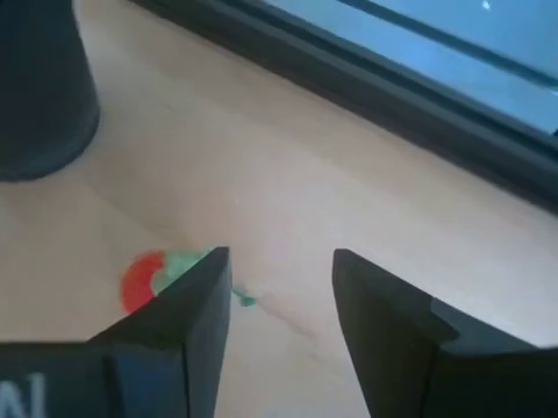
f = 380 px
Find the distance between the spot at pixel (467, 220) and the camera.
[A] 161 mm
[B] 251 mm
[C] 104 mm

A

Find the distance between the spot at pixel (15, 77) and the camera.
[A] 111 mm
[B] 329 mm
[C] 192 mm
[D] 65 mm

A

Find the distance between the spot at pixel (516, 210) and the camera.
[A] 313 mm
[B] 86 mm
[C] 595 mm
[D] 165 mm

D

Find the distance between the spot at pixel (373, 208) and the camera.
[A] 487 mm
[B] 848 mm
[C] 160 mm
[D] 280 mm

C

